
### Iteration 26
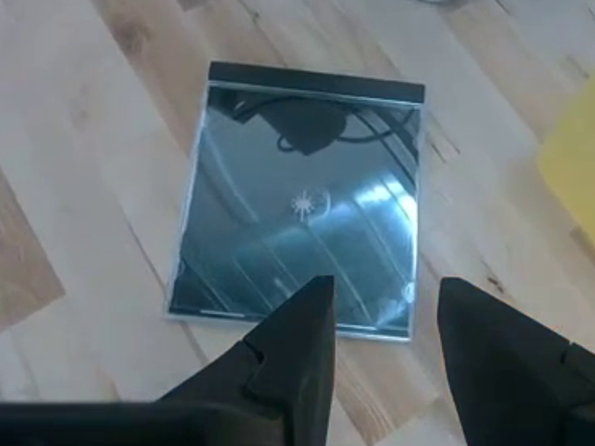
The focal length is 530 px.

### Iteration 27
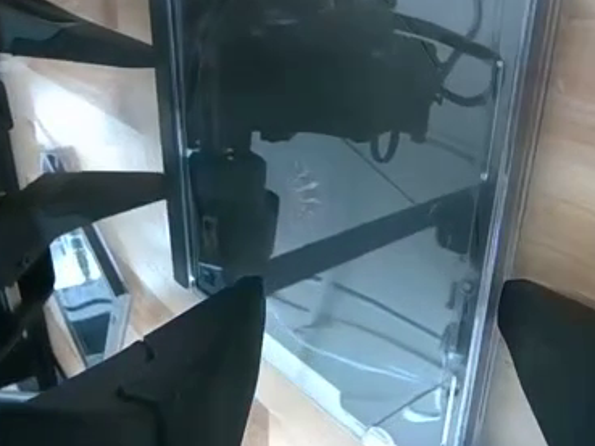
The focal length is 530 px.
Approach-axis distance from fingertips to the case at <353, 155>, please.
1.5 in


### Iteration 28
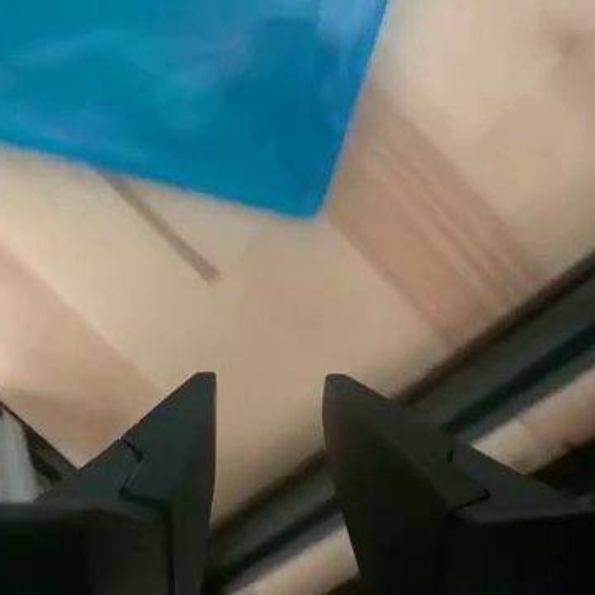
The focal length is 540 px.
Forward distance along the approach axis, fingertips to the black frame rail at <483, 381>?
2.1 in


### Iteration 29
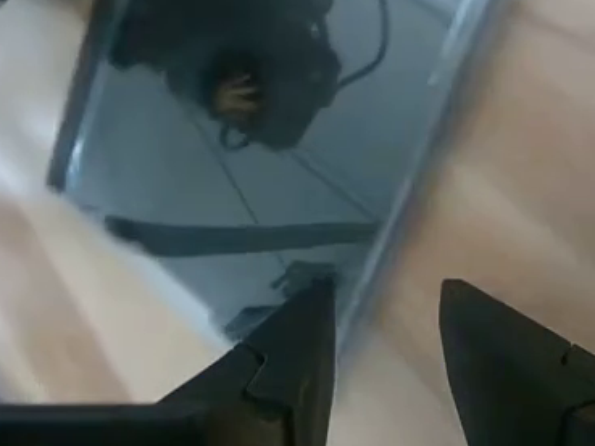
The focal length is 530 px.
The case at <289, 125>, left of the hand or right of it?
left

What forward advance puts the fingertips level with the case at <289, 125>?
1.9 in


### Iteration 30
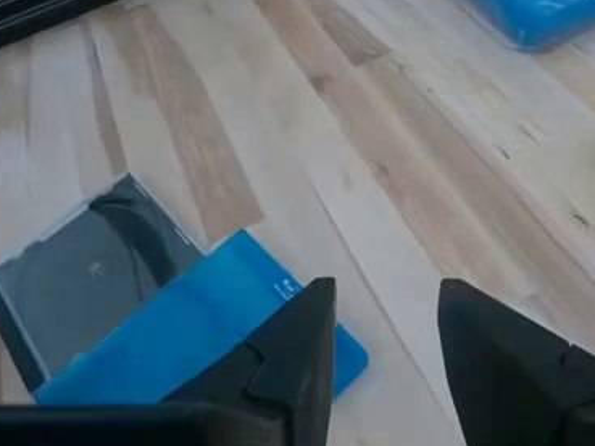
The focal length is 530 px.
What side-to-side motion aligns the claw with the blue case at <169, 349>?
left by 4.8 in

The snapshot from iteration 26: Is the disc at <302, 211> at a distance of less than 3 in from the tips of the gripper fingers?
no

